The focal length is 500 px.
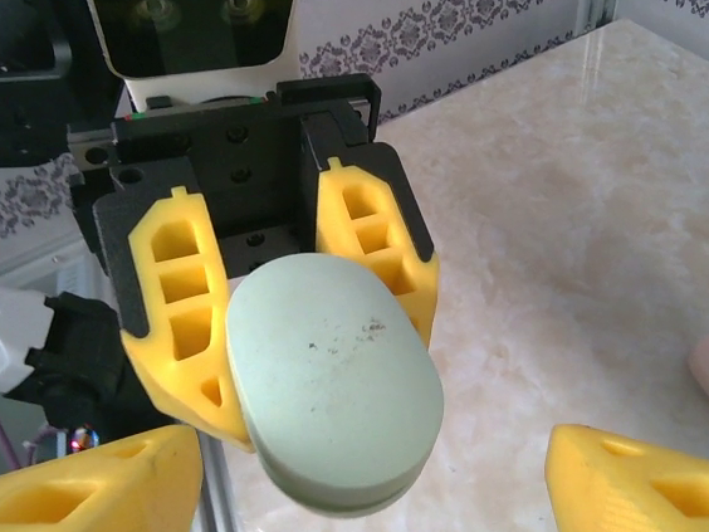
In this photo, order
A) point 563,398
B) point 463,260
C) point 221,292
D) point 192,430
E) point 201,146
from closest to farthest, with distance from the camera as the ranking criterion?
point 192,430 < point 221,292 < point 201,146 < point 563,398 < point 463,260

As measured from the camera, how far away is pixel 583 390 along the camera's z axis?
0.40 metres

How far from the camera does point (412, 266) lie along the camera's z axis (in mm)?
134

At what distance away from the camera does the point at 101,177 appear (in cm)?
15.0

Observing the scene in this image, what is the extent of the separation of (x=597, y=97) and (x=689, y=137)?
0.12 meters

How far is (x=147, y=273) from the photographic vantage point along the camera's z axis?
0.12 metres

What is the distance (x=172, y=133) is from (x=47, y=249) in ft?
2.08

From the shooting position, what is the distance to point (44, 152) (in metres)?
0.22

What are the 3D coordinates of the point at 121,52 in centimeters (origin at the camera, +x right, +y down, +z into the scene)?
(-6.2, -5.7, 13.2)

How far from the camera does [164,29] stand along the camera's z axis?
0.13 meters

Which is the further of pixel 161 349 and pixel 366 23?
pixel 366 23

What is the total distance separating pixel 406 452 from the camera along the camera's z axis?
93mm

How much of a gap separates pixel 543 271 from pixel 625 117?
0.25 m

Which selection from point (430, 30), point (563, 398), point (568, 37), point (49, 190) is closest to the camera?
point (563, 398)

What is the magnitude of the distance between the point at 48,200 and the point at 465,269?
534 mm

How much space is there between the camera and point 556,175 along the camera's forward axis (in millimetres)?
551

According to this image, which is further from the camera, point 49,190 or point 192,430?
point 49,190

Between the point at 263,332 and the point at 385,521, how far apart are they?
0.33 meters

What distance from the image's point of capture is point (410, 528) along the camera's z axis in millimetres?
374

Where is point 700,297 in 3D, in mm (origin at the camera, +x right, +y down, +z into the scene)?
(309, 28, 426)

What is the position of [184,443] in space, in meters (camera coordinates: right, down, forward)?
(-0.030, 0.031, 0.088)

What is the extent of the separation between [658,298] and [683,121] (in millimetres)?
254

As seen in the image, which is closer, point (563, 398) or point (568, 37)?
point (563, 398)
